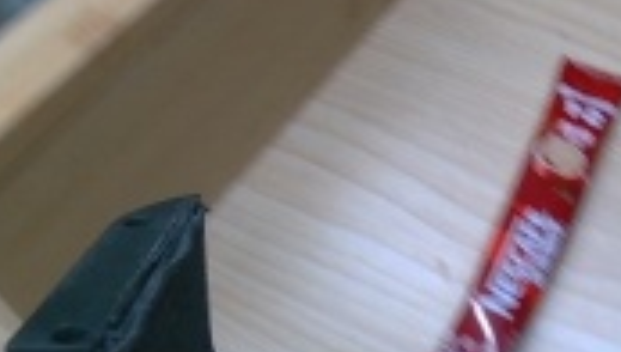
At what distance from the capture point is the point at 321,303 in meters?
0.239

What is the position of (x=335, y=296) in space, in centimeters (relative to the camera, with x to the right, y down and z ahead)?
(0.8, 3.7, 24.0)

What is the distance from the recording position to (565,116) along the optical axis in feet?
0.856

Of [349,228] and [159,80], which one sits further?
[349,228]

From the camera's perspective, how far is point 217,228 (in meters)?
0.260

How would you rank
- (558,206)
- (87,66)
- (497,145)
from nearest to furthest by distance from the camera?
(87,66) < (558,206) < (497,145)

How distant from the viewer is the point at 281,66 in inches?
10.44

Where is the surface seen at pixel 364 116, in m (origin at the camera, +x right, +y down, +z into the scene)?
(0.020, -0.021, 0.282)

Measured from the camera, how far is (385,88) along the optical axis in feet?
0.952

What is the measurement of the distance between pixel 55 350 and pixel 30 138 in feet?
0.421

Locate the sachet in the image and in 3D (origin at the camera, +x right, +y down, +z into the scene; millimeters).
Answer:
(525, 249), at (65, 22, 230)

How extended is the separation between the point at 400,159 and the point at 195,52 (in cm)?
8.3

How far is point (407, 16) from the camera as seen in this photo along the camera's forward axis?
1.025 ft

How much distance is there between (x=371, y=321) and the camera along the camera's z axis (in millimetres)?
234

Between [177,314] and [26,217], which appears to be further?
[26,217]

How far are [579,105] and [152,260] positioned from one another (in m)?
0.214

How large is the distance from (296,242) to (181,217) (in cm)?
16.1

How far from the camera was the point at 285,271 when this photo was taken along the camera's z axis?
24.8cm
